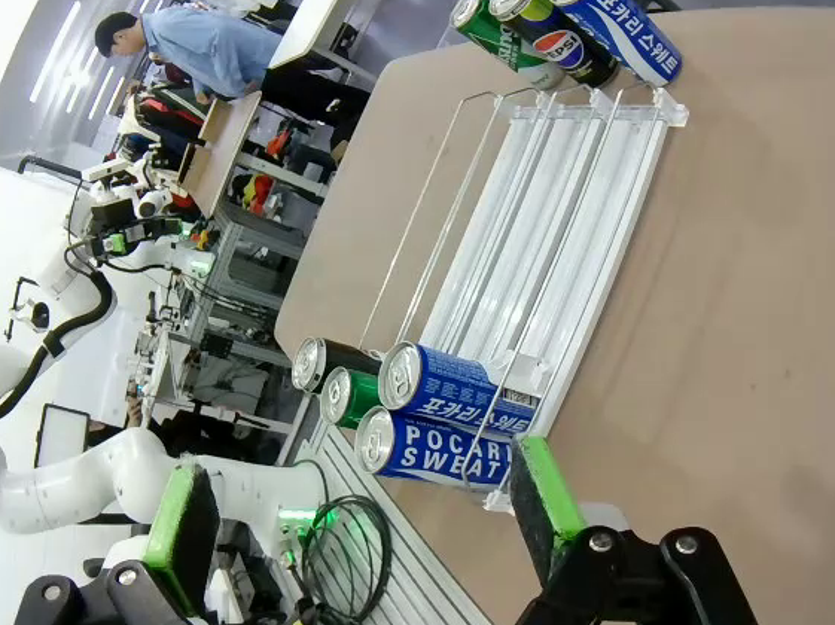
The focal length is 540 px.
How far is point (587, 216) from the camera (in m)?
0.468
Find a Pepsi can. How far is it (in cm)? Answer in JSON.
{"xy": [520, 3], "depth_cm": 42.3}
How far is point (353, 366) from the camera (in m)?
0.525
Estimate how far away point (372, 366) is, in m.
0.541
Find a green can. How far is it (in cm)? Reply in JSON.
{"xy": [350, 392], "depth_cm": 45.5}
